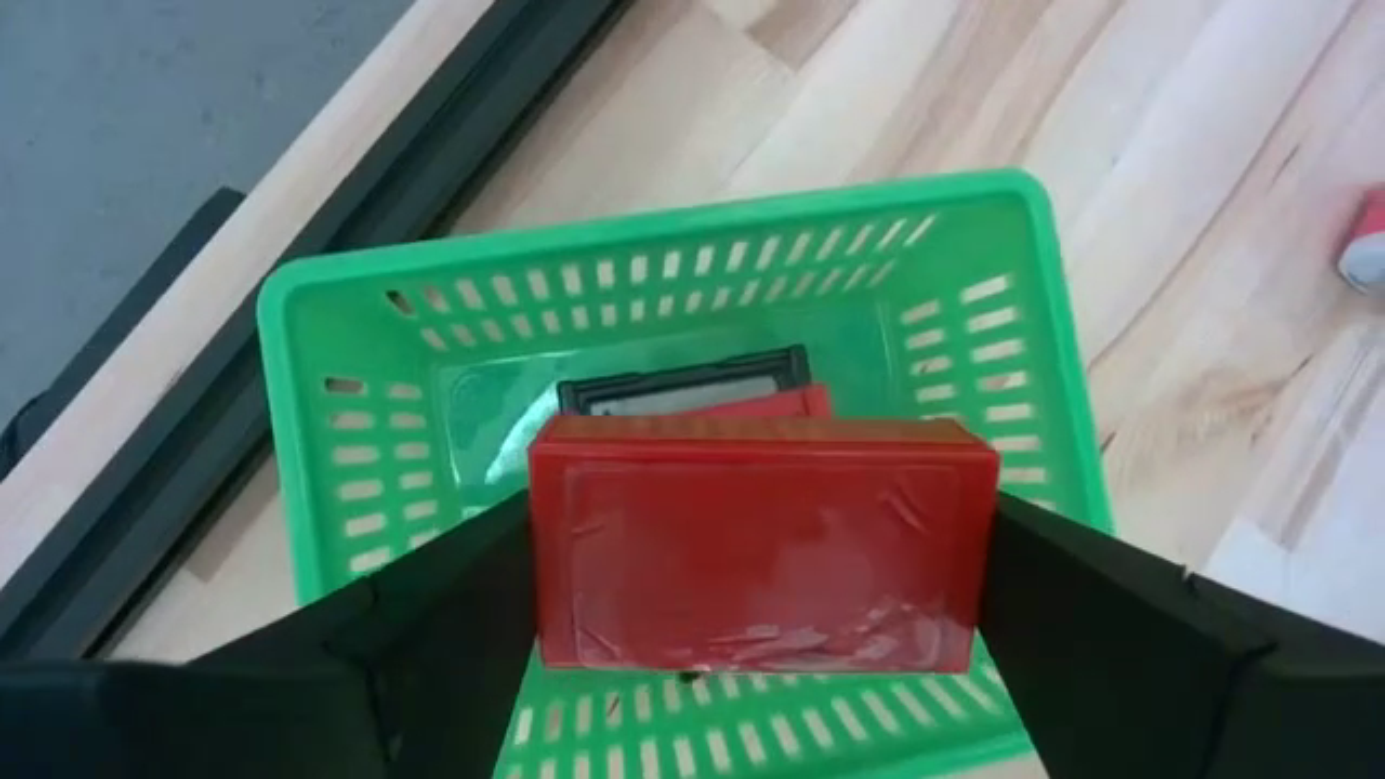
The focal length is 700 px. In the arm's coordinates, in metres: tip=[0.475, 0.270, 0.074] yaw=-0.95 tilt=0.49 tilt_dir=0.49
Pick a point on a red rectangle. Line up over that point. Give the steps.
Red rectangle: pixel (756, 539)
Where the gripper would land: (761, 518)
Error right in the picture ≈ -0.004 m
Error up in the picture ≈ -0.002 m
Picture right, in the arm's axes = (cos(yaw), sin(yaw)) = (cos(-0.95), sin(-0.95)) = (0.582, -0.813)
Picture up, in the arm's axes = (-sin(yaw), cos(yaw)) = (0.813, 0.582)
Move = error right × picture right + error up × picture up = -0.004 × (0.582, -0.813) + (-0.002) × (0.813, 0.582) = (-0.004, 0.002) m
New position = tip + move = (0.475, 0.270) + (-0.004, 0.002) = (0.471, 0.272) m
Length of the move = √((-0.004)² + 0.002²) = 0.004 m
Lined up before moving (within 0.02 m)? 0.004 < 0.02, so yes
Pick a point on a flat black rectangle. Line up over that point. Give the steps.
Flat black rectangle: pixel (682, 394)
Where the gripper would land: (761, 518)
Error right in the picture ≈ -0.010 m
Error up in the picture ≈ 0.028 m
Picture right, in the arm's axes = (cos(yaw), sin(yaw)) = (cos(-0.95), sin(-0.95)) = (0.582, -0.813)
Picture up, in the arm's axes = (-sin(yaw), cos(yaw)) = (0.813, 0.582)
Move = error right × picture right + error up × picture up = -0.010 × (0.582, -0.813) + 0.028 × (0.813, 0.582) = (0.017, 0.024) m
New position = tip + move = (0.475, 0.270) + (0.017, 0.024) = (0.492, 0.294) m
Length of the move = √(0.017² + 0.024²) = 0.029 m
Lined up before moving (within 0.02 m)? 0.029 ≥ 0.02, so no
